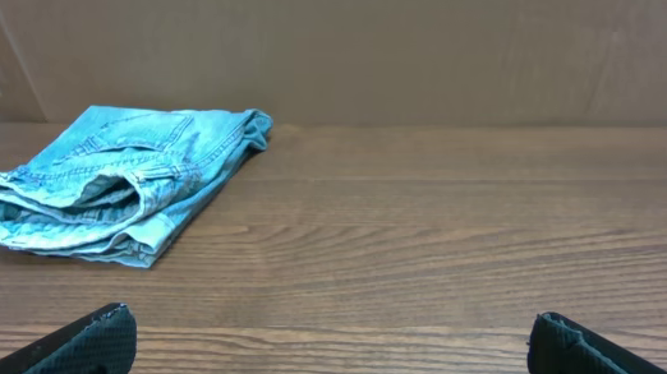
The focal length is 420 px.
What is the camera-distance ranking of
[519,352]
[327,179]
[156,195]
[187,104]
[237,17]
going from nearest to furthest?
[519,352]
[156,195]
[327,179]
[237,17]
[187,104]

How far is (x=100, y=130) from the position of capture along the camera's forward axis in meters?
0.504

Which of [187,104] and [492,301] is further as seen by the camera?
[187,104]

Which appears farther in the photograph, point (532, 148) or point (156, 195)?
point (532, 148)

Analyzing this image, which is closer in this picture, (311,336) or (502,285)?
(311,336)

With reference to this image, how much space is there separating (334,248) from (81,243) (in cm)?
21.2

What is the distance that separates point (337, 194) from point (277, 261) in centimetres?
12.0

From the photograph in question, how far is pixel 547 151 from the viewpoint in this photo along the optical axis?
543 mm

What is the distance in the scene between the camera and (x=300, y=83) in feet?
1.918

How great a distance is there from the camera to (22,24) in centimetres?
54.3

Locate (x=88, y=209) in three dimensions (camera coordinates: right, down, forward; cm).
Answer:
(-21.5, 2.0, 36.4)

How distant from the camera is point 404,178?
0.485m

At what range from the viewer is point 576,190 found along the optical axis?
459mm

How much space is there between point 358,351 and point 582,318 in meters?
0.170

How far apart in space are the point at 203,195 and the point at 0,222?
16.7cm

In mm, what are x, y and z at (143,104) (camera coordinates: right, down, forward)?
(-277, -122, 604)

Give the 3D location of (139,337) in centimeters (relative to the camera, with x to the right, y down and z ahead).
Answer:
(-13.6, 10.6, 29.3)

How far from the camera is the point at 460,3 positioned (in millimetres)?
520

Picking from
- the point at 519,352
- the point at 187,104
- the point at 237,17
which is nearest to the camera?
the point at 519,352

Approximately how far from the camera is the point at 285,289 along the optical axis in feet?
1.095

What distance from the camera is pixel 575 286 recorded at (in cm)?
33.4

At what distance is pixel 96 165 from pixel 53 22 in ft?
0.886

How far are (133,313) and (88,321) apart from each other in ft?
0.859
